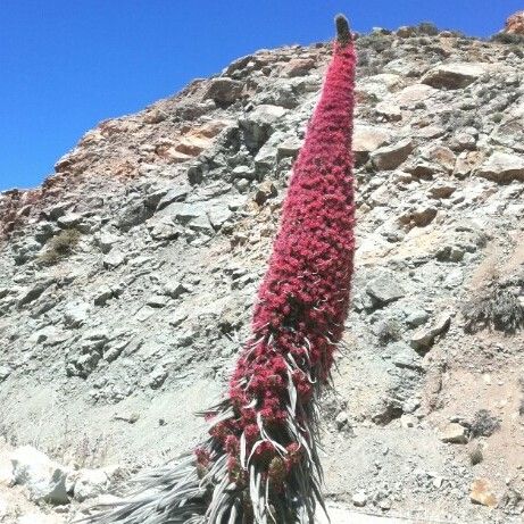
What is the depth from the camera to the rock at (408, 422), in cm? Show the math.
Edge pixels: (400, 420), (418, 420)
Physical size across the view ~ 24.6 cm
Size in pixels = 418 - 400 = 18 px
Focal length ~ 620 px
Distance from the camera = focal length * physical size / size in pixels = 620 * 24.6 / 18 = 847.3 cm
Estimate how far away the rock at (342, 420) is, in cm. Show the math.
Edge pixels: (341, 411), (341, 430)
Physical size across the view ~ 27.0 cm
Size in pixels = 430 - 411 = 19 px
Distance from the camera = focal length * physical size / size in pixels = 620 * 27.0 / 19 = 881.1 cm
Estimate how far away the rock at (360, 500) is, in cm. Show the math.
Edge pixels: (361, 490), (361, 507)
Physical size across the view ~ 19.9 cm
Size in pixels = 507 - 490 = 17 px
Distance from the camera = focal length * physical size / size in pixels = 620 * 19.9 / 17 = 725.8 cm
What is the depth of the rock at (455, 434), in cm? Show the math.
Edge pixels: (440, 433), (467, 433)
Physical size across the view ~ 35.3 cm
Size in pixels = 467 - 440 = 27 px
Distance from the camera = focal length * physical size / size in pixels = 620 * 35.3 / 27 = 810.6 cm
